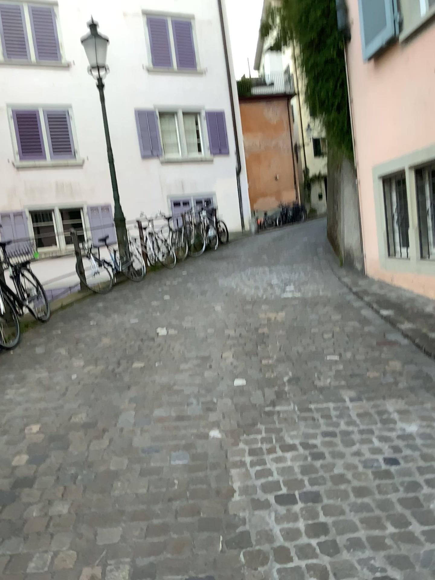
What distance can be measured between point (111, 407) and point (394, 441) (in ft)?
5.51

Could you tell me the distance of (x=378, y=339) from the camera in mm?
3895

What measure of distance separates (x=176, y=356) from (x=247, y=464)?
176cm

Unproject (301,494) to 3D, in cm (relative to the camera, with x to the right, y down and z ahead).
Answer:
(36, 90, 206)

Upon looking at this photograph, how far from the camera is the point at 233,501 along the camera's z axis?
2064 millimetres

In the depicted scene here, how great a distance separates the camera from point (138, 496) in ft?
7.02

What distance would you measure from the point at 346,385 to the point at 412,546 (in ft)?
4.62

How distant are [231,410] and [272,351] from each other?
1.08 meters

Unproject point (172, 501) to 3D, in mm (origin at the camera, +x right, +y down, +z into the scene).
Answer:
(-192, 942, 2094)

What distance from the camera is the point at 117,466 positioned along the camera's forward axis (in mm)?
2371

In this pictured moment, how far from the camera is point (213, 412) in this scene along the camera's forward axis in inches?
114

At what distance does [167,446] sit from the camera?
253 centimetres

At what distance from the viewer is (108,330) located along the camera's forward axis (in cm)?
488

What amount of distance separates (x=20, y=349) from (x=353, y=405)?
3.08 meters

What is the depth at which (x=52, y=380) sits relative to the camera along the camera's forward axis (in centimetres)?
358

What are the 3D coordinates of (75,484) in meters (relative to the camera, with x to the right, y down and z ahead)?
(-0.66, 0.94, 2.25)

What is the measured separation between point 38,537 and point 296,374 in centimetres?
196

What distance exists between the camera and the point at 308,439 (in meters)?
2.48
